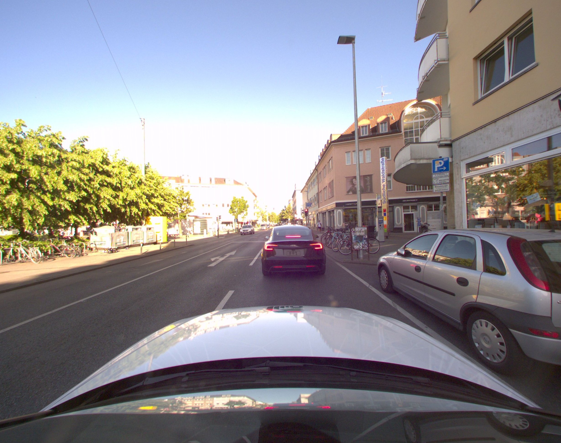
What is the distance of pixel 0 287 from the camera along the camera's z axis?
6.41 metres

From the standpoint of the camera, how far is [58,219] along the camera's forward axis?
1265 centimetres

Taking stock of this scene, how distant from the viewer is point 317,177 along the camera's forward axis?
131ft

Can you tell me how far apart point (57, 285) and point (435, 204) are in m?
29.0

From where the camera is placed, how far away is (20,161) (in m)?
10.8

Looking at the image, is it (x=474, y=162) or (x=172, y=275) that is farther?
(x=474, y=162)

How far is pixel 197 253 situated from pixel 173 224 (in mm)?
30016

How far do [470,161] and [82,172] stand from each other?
19.0m

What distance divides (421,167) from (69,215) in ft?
61.0

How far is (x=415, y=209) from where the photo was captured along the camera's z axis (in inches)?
968

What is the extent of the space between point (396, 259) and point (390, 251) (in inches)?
21.7

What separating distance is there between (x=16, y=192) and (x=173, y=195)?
1180 centimetres

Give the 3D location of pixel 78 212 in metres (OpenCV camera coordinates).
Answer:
(-12.67, -0.58, 14.00)

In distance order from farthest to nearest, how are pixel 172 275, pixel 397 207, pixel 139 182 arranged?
pixel 397 207 > pixel 139 182 > pixel 172 275

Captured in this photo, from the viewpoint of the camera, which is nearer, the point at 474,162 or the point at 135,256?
the point at 474,162

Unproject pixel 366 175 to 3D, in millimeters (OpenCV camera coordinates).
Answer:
(10072, -5293, 26011)

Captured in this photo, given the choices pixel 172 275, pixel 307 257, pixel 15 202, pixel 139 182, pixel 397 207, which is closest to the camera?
pixel 307 257

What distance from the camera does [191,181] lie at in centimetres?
7962

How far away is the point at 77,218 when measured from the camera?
12.8 m

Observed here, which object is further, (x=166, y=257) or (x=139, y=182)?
(x=139, y=182)

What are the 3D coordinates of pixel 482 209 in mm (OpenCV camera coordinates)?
(7474, -442, 8156)

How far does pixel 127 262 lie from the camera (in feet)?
36.0

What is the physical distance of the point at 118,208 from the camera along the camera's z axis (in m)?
16.7
